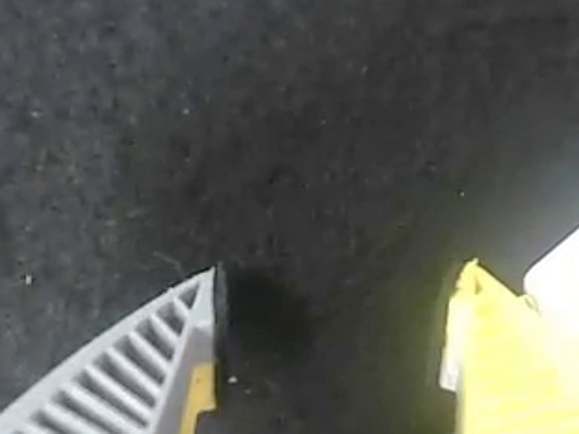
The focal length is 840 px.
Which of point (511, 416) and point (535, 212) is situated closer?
point (511, 416)

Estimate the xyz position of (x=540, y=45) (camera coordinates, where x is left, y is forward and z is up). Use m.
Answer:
(-0.035, 0.115, 0.024)

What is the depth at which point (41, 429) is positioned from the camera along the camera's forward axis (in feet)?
0.320

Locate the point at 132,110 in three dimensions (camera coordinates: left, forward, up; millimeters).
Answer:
(21, 115, 15)

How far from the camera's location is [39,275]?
0.389ft

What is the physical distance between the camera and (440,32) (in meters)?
0.114

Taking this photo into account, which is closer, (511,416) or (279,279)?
(511,416)

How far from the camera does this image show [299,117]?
0.380ft

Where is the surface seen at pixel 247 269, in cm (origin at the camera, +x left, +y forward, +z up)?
(0.6, 11.9, -0.7)

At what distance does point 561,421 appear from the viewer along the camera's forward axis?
0.091 m

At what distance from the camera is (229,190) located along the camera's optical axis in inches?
4.62

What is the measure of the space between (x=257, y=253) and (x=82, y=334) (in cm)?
2.7

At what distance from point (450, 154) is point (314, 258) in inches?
0.94

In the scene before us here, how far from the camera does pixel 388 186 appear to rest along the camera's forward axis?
11.8 centimetres

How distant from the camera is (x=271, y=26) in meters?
0.113

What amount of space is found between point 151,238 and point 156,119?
0.65 inches

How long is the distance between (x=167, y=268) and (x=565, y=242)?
2.22 inches

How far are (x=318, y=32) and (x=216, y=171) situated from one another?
2.4 cm

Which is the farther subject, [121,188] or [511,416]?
[121,188]

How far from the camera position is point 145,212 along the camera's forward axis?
11.8 centimetres

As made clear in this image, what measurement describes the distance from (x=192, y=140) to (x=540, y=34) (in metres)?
0.050
